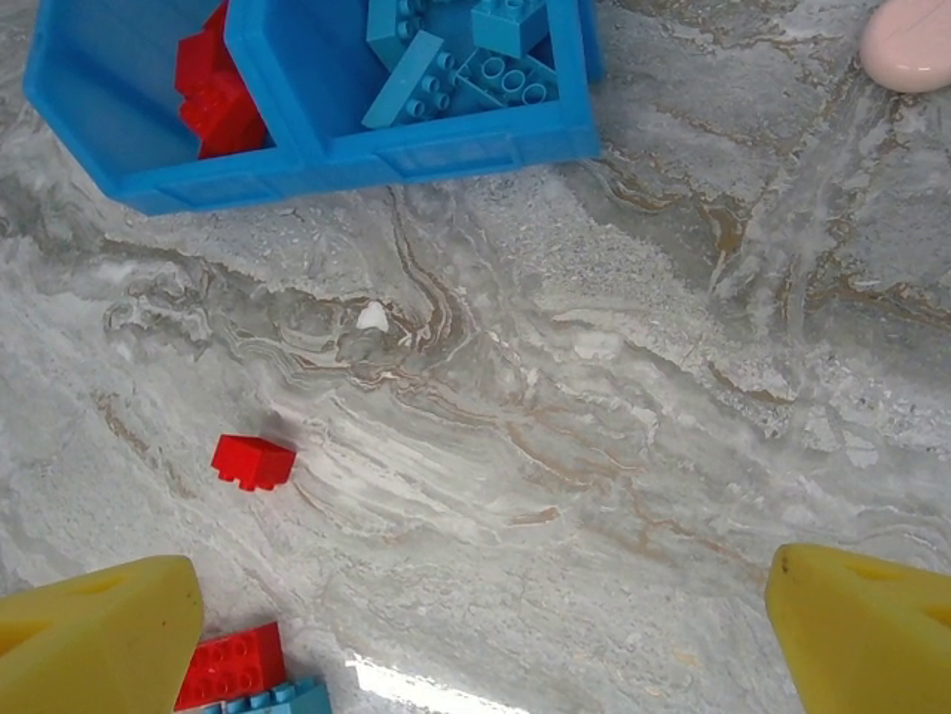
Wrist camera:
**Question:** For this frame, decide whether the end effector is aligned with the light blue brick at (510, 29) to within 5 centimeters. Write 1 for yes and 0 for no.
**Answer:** 0

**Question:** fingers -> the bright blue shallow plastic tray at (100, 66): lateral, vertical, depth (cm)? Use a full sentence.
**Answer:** Your fingertips get to the bright blue shallow plastic tray if you move the hand 23.2 centimeters left, 8.3 centimeters up and 32.7 centimeters forward.

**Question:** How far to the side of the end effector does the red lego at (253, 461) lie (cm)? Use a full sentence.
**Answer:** I need to move sideways to line up with the red lego at (253, 461), and the move is 12.5 centimeters left.

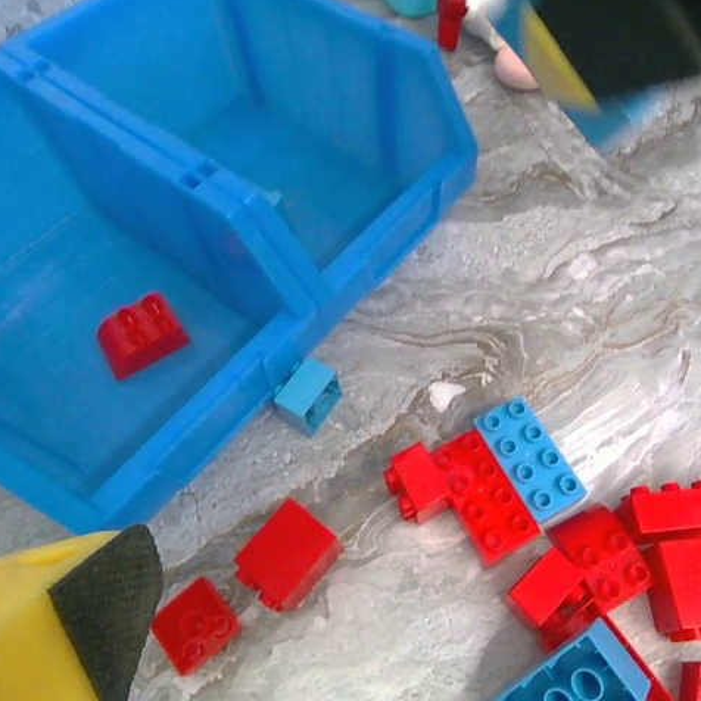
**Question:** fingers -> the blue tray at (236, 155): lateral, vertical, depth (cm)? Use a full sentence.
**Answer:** Your fingertips get to the blue tray at (236, 155) if you move the hand 15.0 centimeters left, 1.5 centimeters up and 38.9 centimeters forward.

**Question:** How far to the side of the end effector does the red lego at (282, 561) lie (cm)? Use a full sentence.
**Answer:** I need to move sideways to line up with the red lego at (282, 561), and the move is 7.0 centimeters left.

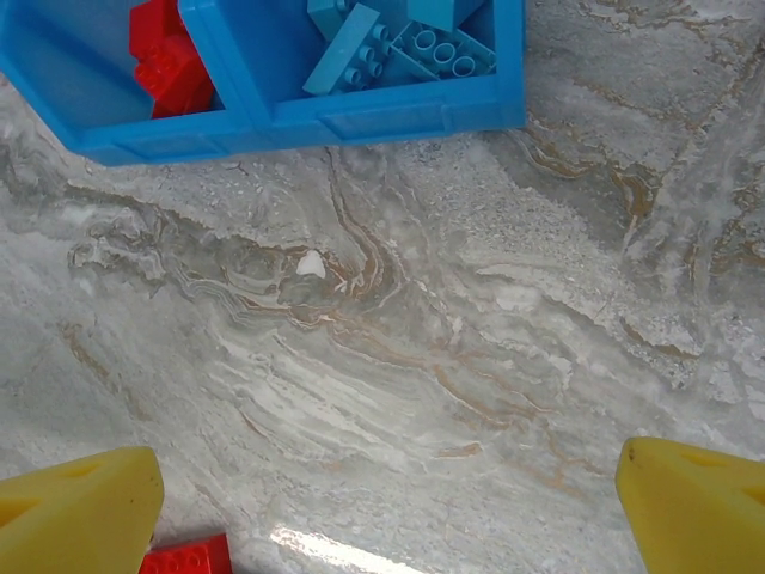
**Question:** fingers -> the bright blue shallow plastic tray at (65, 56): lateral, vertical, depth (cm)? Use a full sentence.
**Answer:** Your fingertips get to the bright blue shallow plastic tray if you move the hand 21.5 centimeters left, 8.0 centimeters up and 28.0 centimeters forward.

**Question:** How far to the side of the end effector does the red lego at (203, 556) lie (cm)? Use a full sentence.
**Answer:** I need to move sideways to line up with the red lego at (203, 556), and the move is 11.1 centimeters left.

